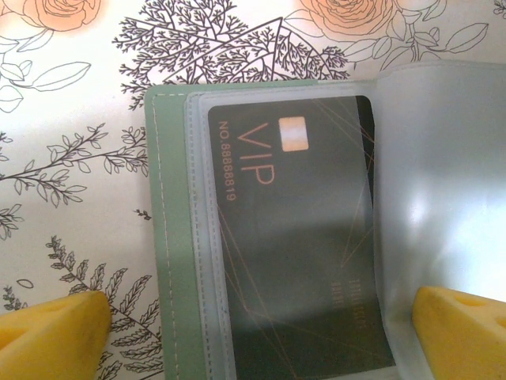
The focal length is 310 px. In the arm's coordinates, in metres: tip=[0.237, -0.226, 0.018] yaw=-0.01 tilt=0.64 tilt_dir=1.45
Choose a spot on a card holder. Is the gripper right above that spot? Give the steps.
Card holder: at (170, 237)
Going straight down, the gripper lands at: (261, 303)
Error right in the image ~ -0.027 m
Error up in the image ~ 0.020 m
Image right, in the arm's axes = (cos(yaw), sin(yaw)) = (cos(-0.01), sin(-0.01)) = (1.000, -0.010)
Image up, in the arm's axes = (-sin(yaw), cos(yaw)) = (0.010, 1.000)
Move = error right * image right + error up * image up = -0.027 * (1.000, -0.010) + 0.020 * (0.010, 1.000) = (-0.027, 0.020) m
New position = tip + move = (0.237, -0.226) + (-0.027, 0.020) = (0.210, -0.206) m
Distance to move = sqrt((-0.027)**2 + 0.020**2) = 0.034 m
Lined up (within 0.02 m)? 0.034 >= 0.02, so no
